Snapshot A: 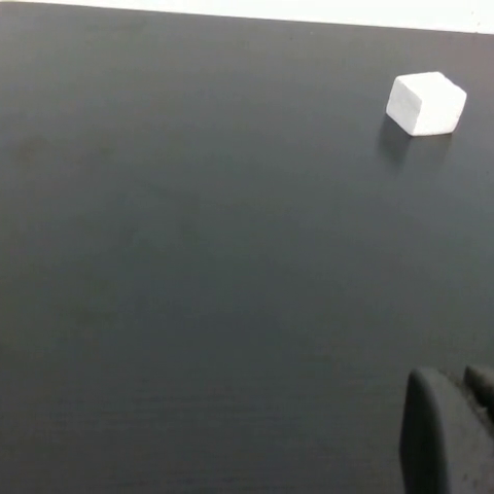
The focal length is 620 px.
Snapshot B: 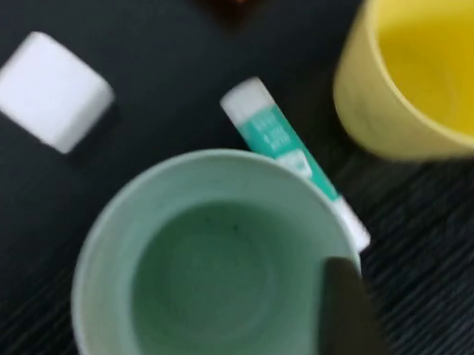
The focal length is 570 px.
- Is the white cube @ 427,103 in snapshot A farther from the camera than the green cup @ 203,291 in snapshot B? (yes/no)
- yes
